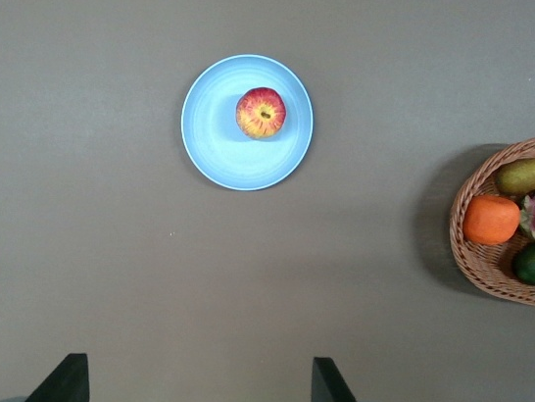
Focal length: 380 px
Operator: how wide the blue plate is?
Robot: About 7.8 inches
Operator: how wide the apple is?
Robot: About 2.7 inches
